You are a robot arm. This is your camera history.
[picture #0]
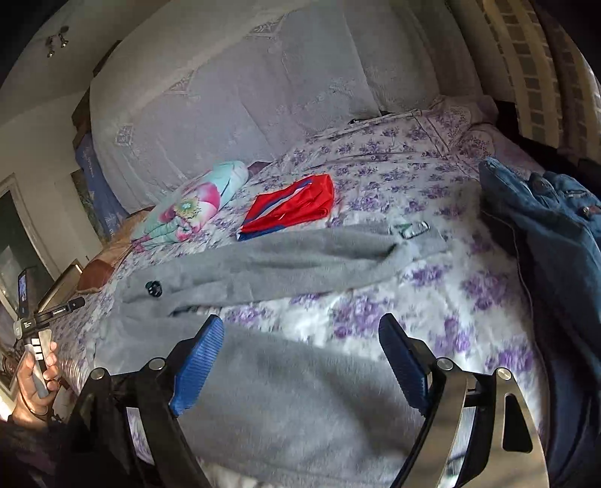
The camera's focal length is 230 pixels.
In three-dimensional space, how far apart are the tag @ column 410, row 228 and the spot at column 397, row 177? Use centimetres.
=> 23.4 cm
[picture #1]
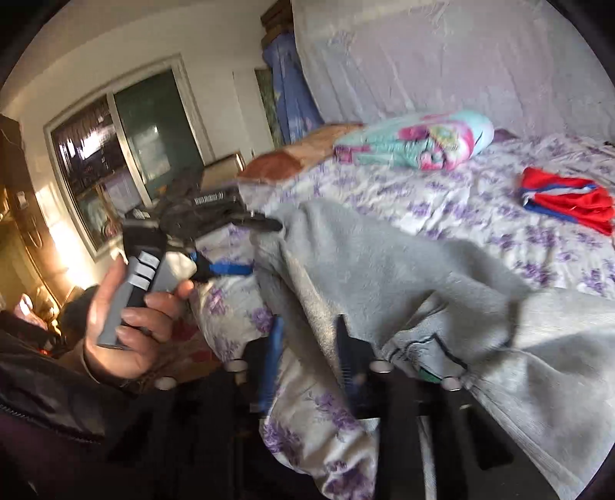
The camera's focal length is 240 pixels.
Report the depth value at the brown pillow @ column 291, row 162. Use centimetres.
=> 74.8 cm
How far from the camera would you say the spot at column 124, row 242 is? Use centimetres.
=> 17.9 cm
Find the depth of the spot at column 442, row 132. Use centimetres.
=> 43.4 cm
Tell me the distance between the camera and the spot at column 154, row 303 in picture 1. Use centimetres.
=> 17.5 cm
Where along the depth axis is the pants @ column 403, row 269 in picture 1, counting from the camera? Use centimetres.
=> 21.1 cm
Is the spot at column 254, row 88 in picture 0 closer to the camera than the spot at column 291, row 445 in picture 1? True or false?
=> false
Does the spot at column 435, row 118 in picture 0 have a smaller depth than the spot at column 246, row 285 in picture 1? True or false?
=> false
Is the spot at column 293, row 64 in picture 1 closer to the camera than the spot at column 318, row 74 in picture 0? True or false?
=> false
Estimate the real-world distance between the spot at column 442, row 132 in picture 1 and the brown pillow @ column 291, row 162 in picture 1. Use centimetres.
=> 48.7 cm
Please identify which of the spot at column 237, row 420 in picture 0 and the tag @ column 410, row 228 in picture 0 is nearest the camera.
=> the spot at column 237, row 420 in picture 0
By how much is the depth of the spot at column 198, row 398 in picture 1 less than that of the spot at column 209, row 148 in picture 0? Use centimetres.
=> 81.6 cm
